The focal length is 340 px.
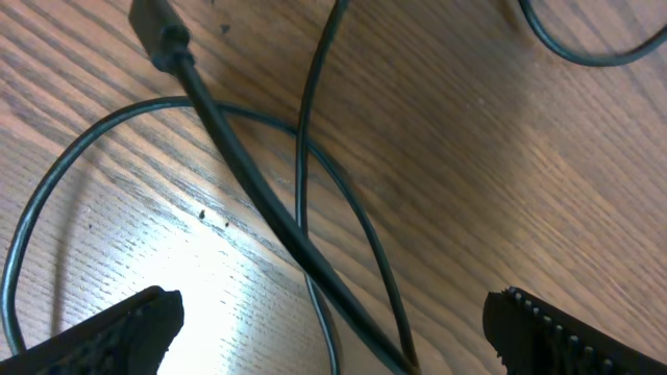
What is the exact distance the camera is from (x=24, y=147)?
141 millimetres

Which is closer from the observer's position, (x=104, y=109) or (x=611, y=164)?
(x=104, y=109)

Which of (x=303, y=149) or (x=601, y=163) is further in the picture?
(x=601, y=163)

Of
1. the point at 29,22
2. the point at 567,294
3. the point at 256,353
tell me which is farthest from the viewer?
the point at 567,294

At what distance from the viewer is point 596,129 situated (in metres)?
0.19

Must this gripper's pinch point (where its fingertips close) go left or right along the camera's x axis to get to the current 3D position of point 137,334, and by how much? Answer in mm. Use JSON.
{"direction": "left", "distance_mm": 47}

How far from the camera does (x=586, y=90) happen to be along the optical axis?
0.606 feet

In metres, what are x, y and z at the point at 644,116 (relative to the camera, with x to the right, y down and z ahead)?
(0.179, -0.042, 0.195)

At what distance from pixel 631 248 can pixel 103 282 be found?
298mm

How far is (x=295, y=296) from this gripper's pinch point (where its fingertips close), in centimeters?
8.5

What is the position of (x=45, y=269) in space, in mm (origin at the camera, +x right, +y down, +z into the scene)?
(-131, 37, 151)

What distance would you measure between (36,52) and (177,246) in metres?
0.10

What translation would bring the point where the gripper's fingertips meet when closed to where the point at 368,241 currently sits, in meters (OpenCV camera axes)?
(0.018, -0.006, 0.081)

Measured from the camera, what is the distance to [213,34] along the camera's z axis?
0.15m

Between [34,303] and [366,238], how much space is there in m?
0.16

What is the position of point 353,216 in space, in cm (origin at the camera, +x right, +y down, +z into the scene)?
(0.9, 1.4, 17.3)

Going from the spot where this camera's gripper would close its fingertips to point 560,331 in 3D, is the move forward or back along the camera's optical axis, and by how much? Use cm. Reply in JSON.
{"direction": "back", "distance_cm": 2.4}

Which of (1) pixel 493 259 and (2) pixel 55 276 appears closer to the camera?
(2) pixel 55 276

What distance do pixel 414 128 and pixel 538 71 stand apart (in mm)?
75

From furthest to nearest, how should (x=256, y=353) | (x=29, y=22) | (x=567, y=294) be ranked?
1. (x=567, y=294)
2. (x=256, y=353)
3. (x=29, y=22)

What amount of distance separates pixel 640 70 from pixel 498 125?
0.09 metres

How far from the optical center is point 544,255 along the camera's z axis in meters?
0.20

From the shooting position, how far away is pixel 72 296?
6.10 inches

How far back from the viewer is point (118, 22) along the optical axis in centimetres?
14.0

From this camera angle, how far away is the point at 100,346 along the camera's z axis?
6.8 centimetres

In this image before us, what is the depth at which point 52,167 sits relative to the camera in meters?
0.14
